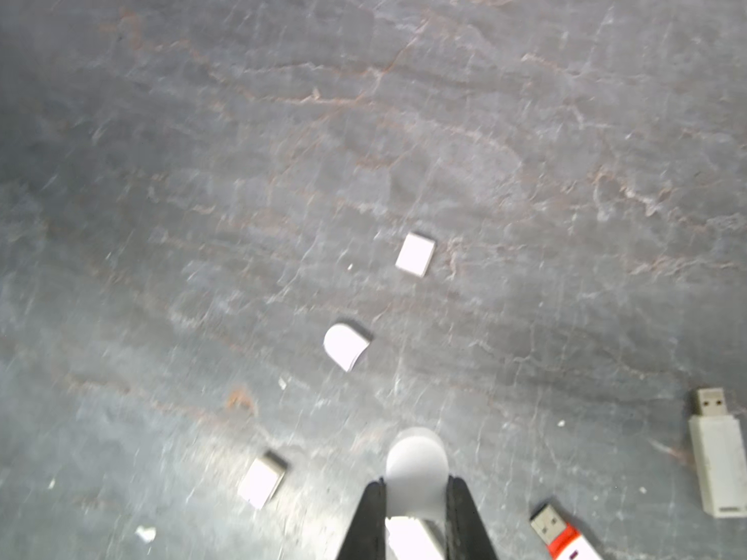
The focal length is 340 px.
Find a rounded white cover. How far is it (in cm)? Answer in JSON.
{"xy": [346, 344], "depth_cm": 18.3}
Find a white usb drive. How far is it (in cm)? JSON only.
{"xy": [416, 463], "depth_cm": 9.0}
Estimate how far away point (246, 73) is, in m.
0.221
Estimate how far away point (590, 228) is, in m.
0.187
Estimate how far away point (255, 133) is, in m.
0.214
